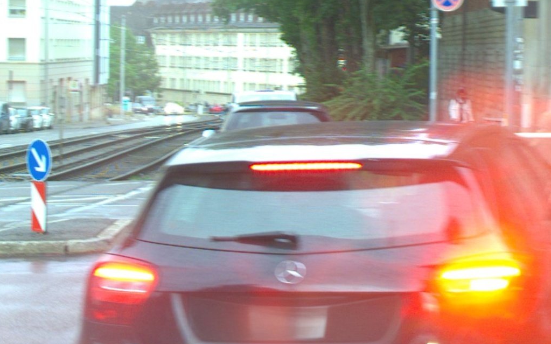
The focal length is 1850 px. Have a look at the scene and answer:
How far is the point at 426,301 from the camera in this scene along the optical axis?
19.2 feet

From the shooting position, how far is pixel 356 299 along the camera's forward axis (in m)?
5.84

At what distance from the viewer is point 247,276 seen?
5.91 m

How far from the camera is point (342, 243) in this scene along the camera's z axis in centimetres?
584

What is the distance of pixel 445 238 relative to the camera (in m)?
5.86

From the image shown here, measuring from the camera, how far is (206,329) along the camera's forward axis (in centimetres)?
591

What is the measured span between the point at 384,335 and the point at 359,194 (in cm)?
45

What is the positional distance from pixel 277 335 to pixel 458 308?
0.57m

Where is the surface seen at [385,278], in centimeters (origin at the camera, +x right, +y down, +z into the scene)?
(34, 33, 580)

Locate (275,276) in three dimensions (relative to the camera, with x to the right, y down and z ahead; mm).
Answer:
(0, 334, 5912)

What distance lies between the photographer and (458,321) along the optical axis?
579 cm

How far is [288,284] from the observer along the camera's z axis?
5844mm

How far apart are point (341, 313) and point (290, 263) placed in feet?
0.83

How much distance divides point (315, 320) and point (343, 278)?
19cm

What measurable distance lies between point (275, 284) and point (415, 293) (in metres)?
0.44

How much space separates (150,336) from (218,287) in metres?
0.27

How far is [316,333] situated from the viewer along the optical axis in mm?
5898

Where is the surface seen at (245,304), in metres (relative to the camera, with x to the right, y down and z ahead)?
(-0.10, 0.42, 5.84)
